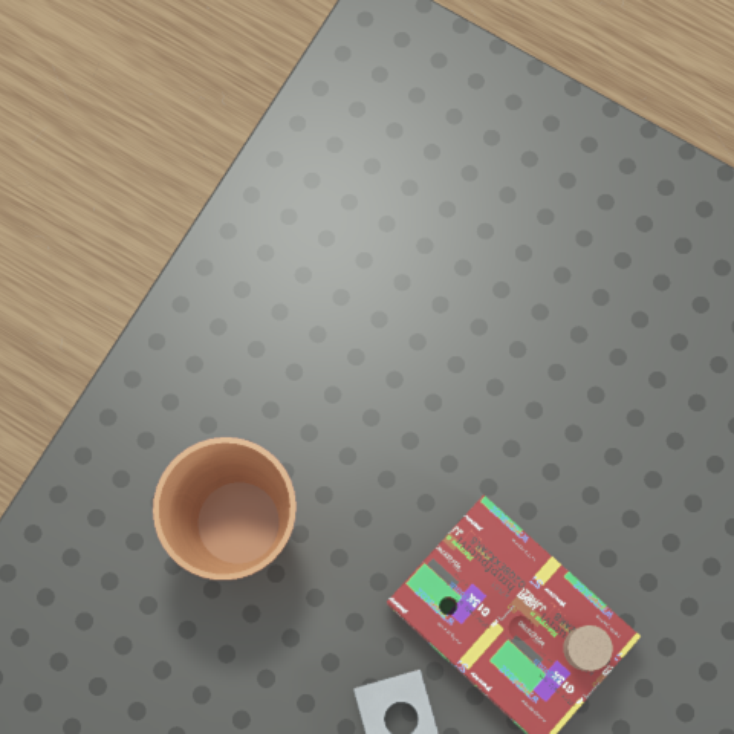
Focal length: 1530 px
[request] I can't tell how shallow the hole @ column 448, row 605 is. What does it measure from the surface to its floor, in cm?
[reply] 2.2 cm
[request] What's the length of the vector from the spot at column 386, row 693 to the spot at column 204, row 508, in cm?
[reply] 15.2 cm
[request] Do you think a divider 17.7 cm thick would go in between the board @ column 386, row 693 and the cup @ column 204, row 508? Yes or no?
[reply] No
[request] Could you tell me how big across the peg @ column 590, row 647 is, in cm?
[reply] 2.4 cm
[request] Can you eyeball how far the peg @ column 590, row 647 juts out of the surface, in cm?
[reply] 2.4 cm
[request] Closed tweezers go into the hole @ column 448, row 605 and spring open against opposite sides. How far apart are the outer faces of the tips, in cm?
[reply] 1.1 cm
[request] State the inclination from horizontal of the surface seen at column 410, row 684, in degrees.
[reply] 0°
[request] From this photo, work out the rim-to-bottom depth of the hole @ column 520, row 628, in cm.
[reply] 0.4 cm
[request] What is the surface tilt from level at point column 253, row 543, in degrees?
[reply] 0°
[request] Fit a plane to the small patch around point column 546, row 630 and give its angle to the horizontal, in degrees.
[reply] 0°
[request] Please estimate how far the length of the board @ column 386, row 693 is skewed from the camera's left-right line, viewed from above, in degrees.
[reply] 74°
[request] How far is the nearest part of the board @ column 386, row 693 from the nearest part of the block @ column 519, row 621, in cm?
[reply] 1.5 cm
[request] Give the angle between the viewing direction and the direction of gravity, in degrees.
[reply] 12°
